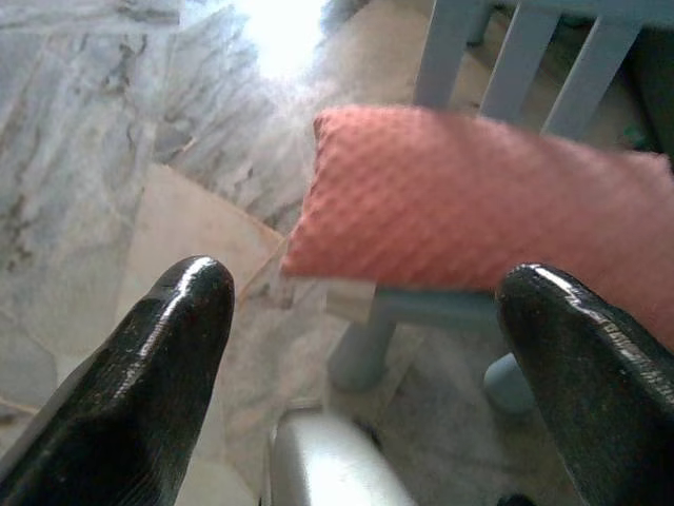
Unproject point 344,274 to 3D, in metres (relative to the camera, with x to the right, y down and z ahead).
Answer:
(0.006, 0.018, 0.414)

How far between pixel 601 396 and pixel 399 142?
411mm

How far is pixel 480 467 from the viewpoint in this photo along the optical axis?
0.643 meters

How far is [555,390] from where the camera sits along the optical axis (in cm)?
8.1

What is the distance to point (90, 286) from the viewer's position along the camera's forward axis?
0.742m

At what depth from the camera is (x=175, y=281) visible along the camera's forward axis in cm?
8.2

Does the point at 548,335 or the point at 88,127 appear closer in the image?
the point at 548,335

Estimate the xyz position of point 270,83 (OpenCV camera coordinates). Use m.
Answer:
(-0.169, -0.424, 1.043)

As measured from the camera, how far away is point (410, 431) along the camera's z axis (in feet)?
2.165

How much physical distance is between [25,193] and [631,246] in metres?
0.995

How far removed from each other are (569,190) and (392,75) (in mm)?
791

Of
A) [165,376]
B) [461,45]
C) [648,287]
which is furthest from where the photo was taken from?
[461,45]

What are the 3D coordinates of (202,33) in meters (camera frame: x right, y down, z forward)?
(-0.363, -0.596, 1.128)

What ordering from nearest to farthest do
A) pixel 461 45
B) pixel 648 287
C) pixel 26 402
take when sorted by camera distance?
pixel 648 287
pixel 461 45
pixel 26 402

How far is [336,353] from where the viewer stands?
64.3 cm

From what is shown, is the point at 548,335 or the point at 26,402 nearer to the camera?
the point at 548,335

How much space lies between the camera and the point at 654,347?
64 millimetres

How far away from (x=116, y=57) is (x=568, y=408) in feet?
4.113

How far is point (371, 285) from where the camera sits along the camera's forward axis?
0.415 m

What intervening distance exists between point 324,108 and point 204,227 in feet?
1.373

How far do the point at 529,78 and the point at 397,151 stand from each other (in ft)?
0.669

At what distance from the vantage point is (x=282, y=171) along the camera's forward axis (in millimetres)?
903
